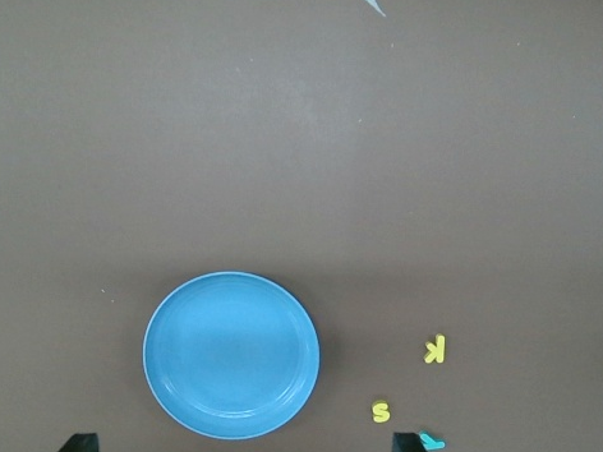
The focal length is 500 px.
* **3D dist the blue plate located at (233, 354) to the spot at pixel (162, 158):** 9.2 inches
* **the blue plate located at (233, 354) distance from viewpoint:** 22.2 inches
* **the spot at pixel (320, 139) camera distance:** 21.6 inches
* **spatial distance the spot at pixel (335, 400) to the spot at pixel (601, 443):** 13.1 inches
